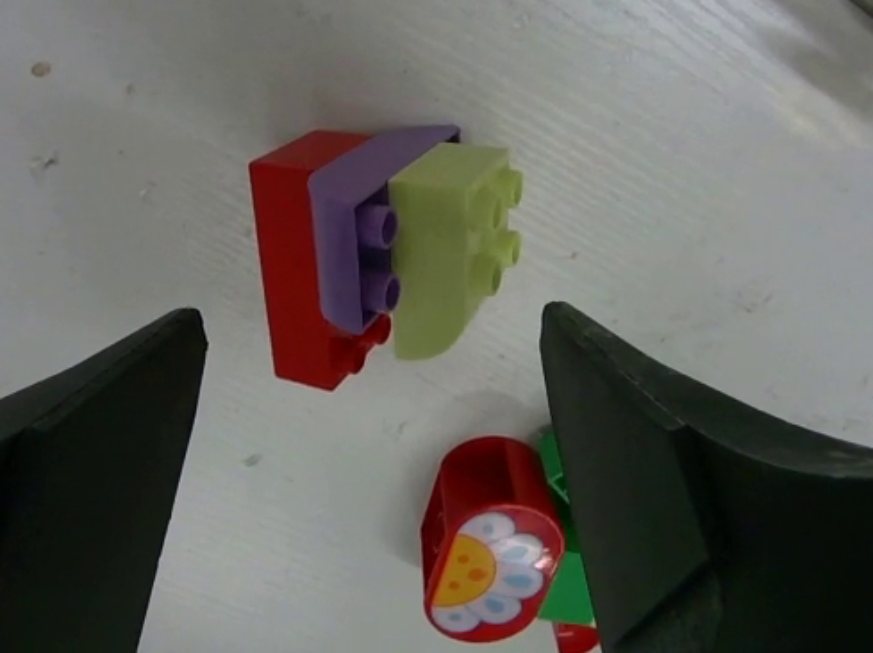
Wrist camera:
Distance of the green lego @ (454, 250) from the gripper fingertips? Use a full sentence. The straight-line distance between the gripper tips and the green lego @ (454, 250) is 0.025 m.
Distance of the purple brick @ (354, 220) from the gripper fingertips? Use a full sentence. The straight-line distance between the gripper tips and the purple brick @ (354, 220) is 0.022 m.
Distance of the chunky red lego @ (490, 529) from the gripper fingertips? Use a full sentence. The straight-line distance between the gripper tips and the chunky red lego @ (490, 529) is 0.107 m.
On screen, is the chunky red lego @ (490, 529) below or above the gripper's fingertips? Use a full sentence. The chunky red lego @ (490, 529) appears below the gripper's fingertips in the 2D image.
